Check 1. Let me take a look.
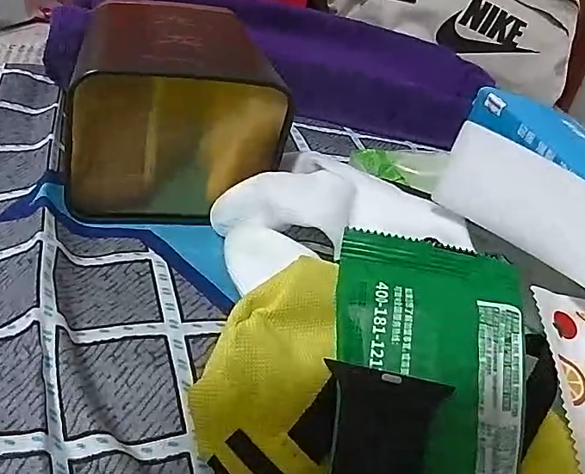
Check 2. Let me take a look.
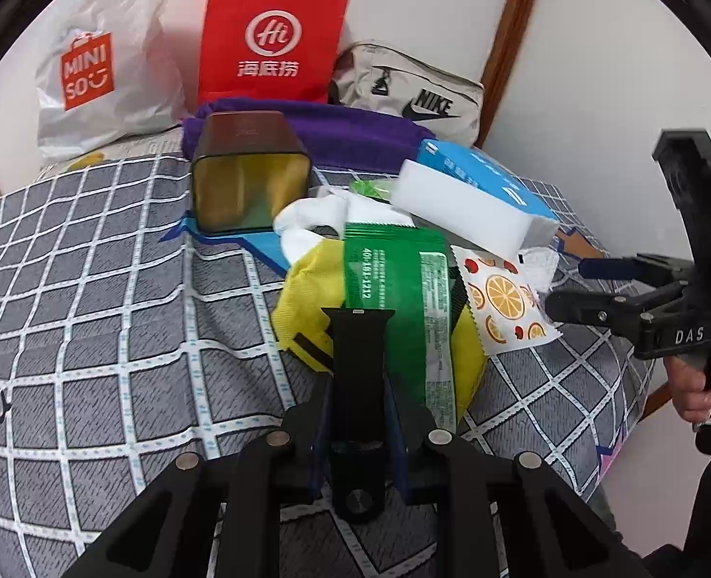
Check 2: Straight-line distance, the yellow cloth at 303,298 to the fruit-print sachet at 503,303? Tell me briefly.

Straight line: 10.6 cm.

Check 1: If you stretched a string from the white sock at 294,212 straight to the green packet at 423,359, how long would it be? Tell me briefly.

Somewhere around 6.9 cm.

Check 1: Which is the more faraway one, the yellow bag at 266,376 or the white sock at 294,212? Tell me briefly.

It would be the white sock.

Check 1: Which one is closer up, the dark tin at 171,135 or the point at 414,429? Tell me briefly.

That would be the point at 414,429.

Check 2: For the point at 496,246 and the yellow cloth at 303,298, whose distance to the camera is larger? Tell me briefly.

The point at 496,246 sits farther back.

